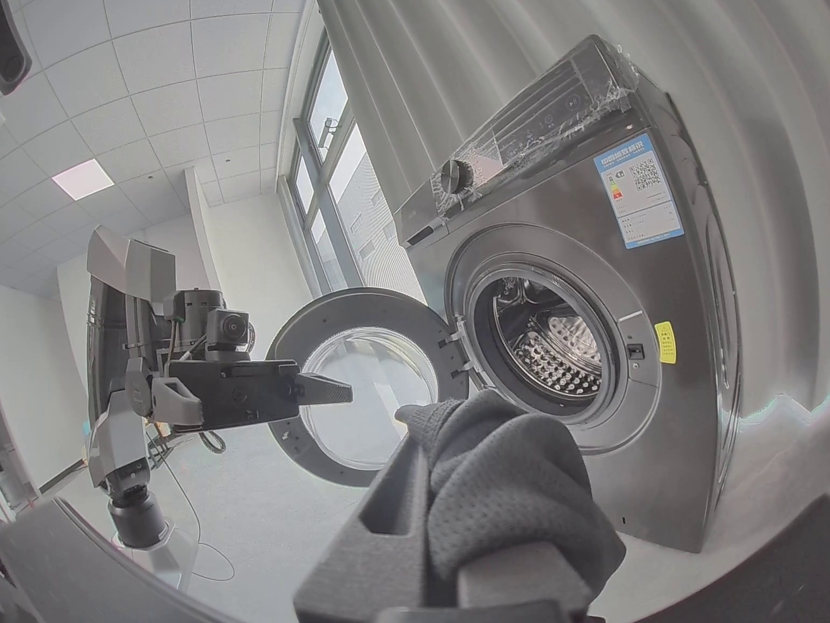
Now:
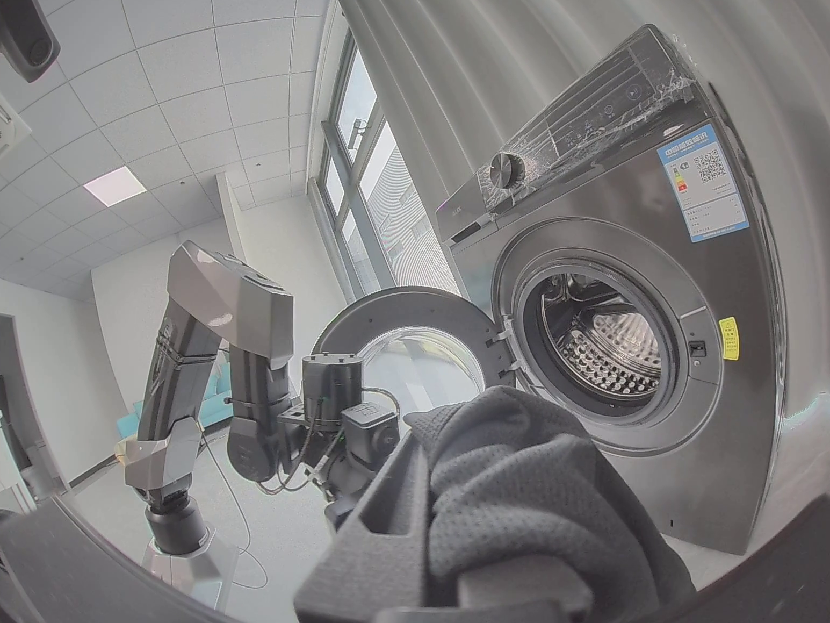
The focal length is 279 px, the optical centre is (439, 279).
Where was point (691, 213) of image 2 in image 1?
[625, 220]
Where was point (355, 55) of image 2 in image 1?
[330, 54]
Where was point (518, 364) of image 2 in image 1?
[471, 365]
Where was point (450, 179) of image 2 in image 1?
[415, 181]
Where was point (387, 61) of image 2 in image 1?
[359, 62]
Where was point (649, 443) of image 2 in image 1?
[596, 442]
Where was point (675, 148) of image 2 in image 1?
[611, 157]
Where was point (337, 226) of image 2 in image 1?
[306, 225]
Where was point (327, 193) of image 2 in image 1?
[298, 192]
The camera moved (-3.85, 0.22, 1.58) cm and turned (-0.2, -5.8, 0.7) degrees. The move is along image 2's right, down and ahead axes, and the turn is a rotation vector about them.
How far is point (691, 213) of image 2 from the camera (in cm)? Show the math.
Match in image 1: (625, 220)
Lens distortion: too large to triangulate
Depth by eye ≈ 23.3 cm
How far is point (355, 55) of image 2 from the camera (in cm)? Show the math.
Match in image 1: (330, 54)
Lens distortion: too large to triangulate
Depth by eye ≈ 195.1 cm
